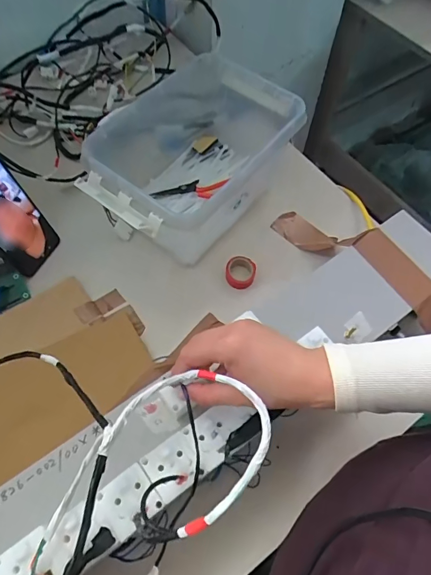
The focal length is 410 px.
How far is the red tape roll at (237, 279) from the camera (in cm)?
59.3
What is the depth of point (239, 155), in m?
0.53
